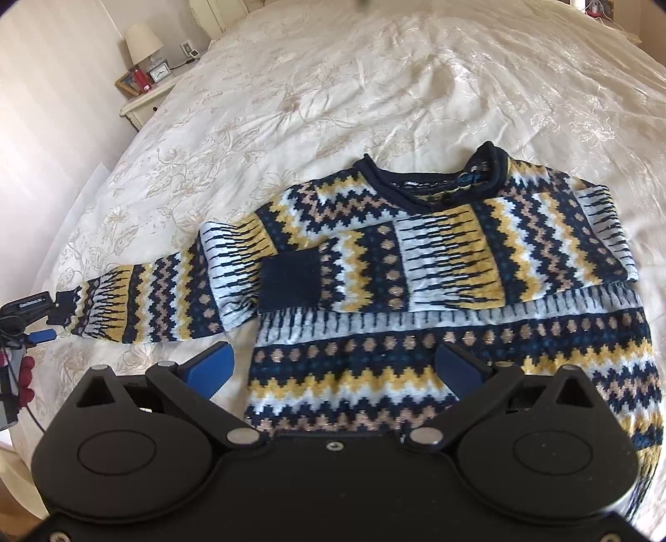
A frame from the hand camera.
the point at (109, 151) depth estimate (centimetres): 118.5
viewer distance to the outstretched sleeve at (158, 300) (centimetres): 33.2
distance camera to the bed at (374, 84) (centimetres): 49.2
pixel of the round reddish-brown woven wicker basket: Not in the image.
